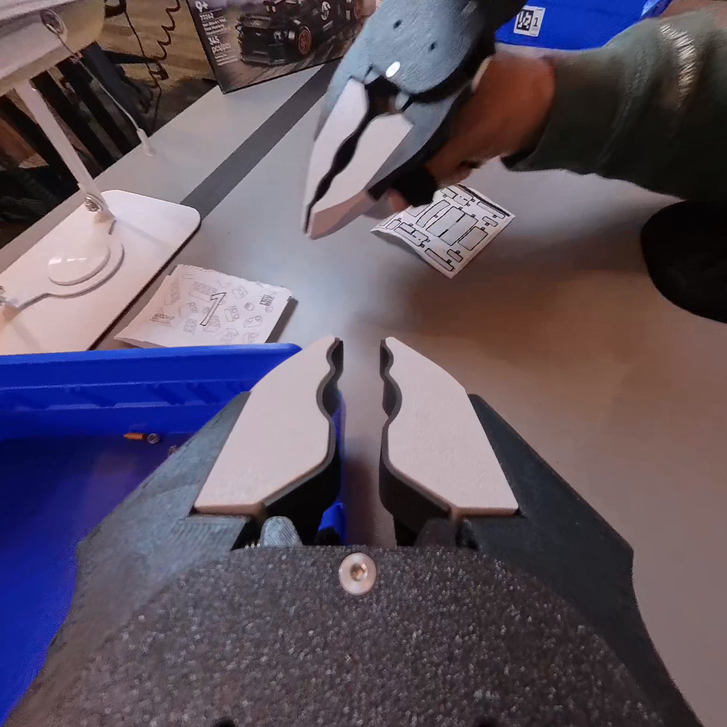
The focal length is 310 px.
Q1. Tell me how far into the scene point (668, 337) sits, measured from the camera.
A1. ~0.242 meters

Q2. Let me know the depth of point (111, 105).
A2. ~1.971 meters

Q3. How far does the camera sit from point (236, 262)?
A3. ~0.317 meters

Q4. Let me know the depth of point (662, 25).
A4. ~0.188 meters

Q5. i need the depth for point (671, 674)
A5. ~0.159 meters

